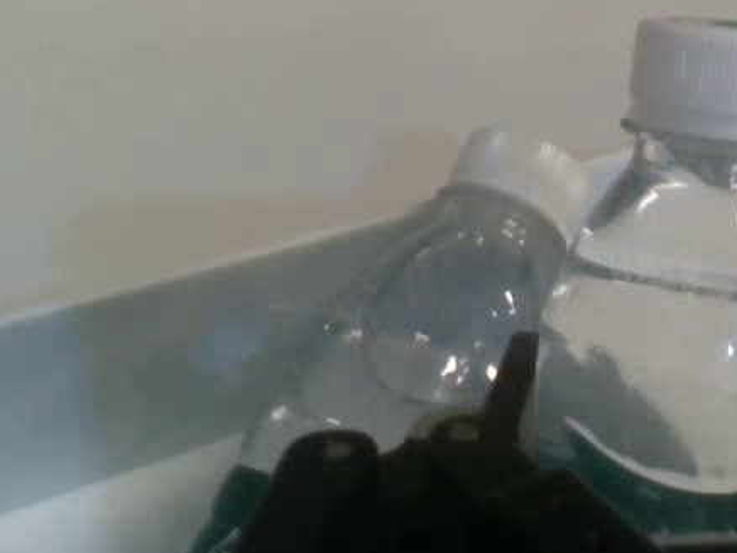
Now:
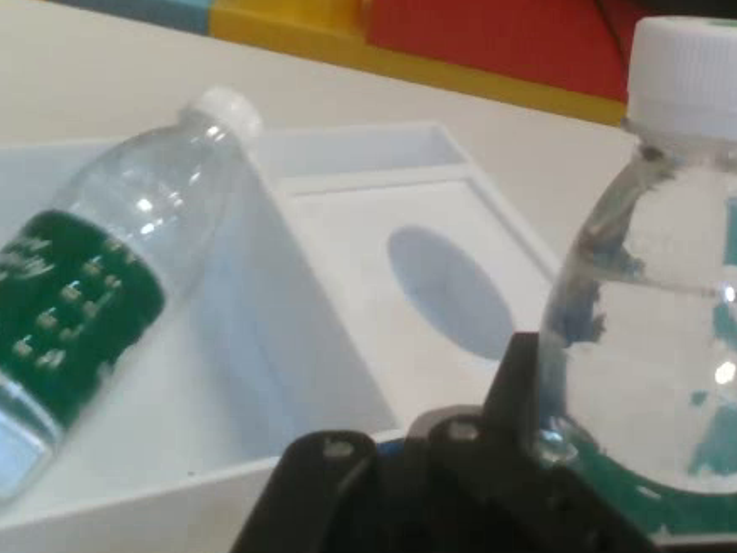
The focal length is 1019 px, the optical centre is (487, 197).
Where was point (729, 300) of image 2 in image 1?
moved
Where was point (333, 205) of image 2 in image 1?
hidden
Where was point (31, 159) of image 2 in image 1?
[186, 288]
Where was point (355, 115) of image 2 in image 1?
[572, 17]
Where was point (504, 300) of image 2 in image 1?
out of view
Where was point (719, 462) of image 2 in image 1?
moved
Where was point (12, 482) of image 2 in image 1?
out of view
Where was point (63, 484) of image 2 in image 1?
out of view
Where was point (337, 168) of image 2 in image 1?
hidden
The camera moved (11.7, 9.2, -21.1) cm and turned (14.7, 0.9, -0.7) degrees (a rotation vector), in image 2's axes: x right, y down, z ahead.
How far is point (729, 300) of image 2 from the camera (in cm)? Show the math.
Same point in image 1: it moved, so can't triangulate
Estimated depth ≈ 14.6 cm
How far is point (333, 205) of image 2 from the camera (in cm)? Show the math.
Same point in image 1: hidden, so can't triangulate
Estimated depth ≈ 44.5 cm
